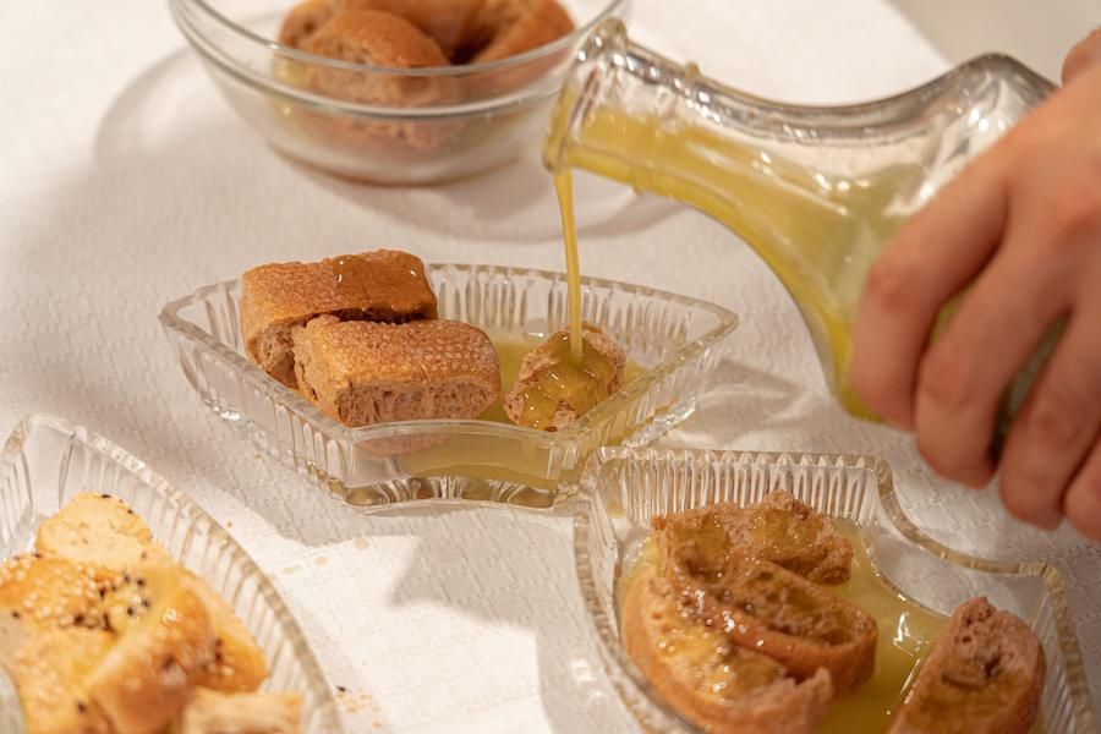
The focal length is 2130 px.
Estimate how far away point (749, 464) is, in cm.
61.1
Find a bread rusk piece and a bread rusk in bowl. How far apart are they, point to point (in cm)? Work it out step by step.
Bread rusk piece: pixel (771, 607), depth ≈ 56.7 cm
Bread rusk in bowl: pixel (328, 296), depth ≈ 64.3 cm
Offset in the image plane ≈ 15.2 cm
Depth offset = 64.3 − 56.7 = 7.6 cm
Distance = √(offset in the image plane² + depth offset²) = √(15.2² + 7.6²) = 17.0 cm
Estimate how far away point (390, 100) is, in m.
0.72
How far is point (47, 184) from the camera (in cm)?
75.3
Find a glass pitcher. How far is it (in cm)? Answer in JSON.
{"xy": [790, 168], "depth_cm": 57.1}
